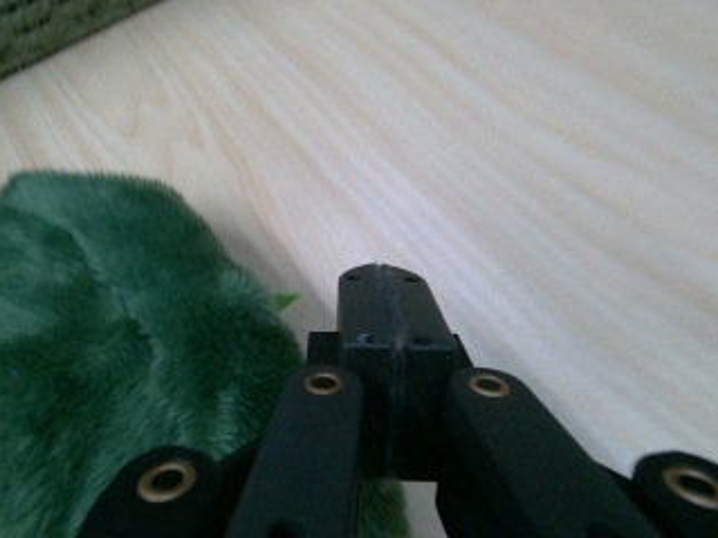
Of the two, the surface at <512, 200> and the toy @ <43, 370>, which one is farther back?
the surface at <512, 200>
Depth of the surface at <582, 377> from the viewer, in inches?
5.6 in
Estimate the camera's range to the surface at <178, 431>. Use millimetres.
91 mm
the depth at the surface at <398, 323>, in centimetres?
8.2 cm
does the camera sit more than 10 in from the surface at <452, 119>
no
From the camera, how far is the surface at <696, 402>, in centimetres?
13.7 cm
